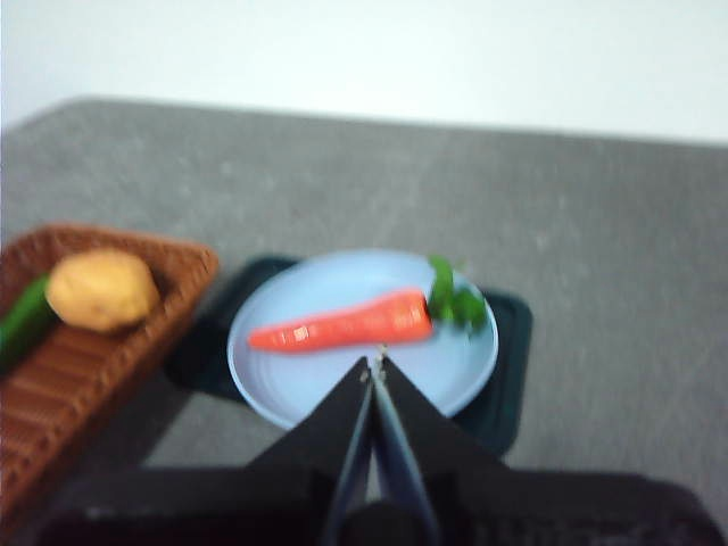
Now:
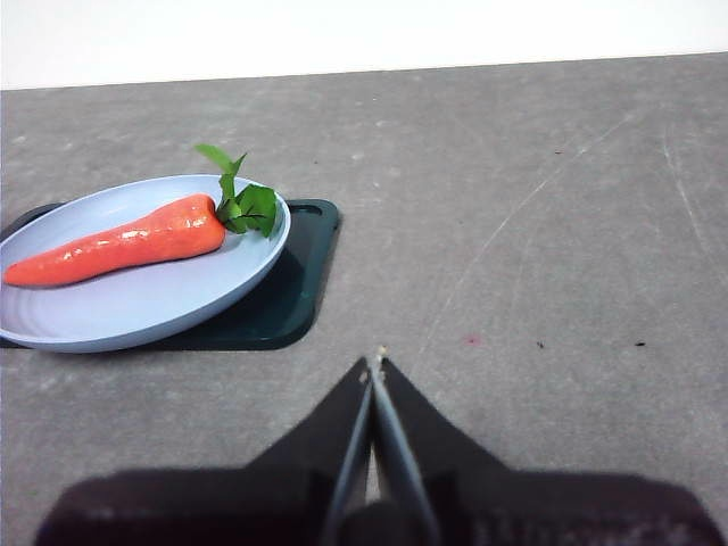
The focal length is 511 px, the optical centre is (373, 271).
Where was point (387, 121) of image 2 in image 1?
[570, 200]
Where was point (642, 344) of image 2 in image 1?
out of view
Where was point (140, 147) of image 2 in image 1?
[334, 195]
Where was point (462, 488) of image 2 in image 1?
on the gripper
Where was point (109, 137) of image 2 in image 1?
[305, 179]
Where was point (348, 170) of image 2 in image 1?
[534, 258]
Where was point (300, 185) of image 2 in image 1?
[488, 271]
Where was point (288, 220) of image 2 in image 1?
[495, 329]
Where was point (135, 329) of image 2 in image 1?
hidden
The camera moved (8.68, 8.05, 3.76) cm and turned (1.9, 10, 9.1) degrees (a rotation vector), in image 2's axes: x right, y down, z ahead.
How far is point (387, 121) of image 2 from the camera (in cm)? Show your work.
In image 1: (570, 200)
Lens distortion: small
With the camera's turn undone = (570, 200) rotated by (-1.9, -10, -9.1) degrees = (461, 198)
Shift in y = 198 - 121 = 77 px
Pixels from centre = 198 - 271 = -73 px
Depth = (focal length × move down - pixels from centre × move ahead) / shift = (511 × 8.05 - (-73) × 3.76) / 77 = (4113.55 - (-274.48)) / 77 = 4388.03 / 77 = 57.0 cm
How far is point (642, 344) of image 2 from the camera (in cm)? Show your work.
In image 1: out of view, so can't triangulate
Estimated depth ≈ 27.5 cm
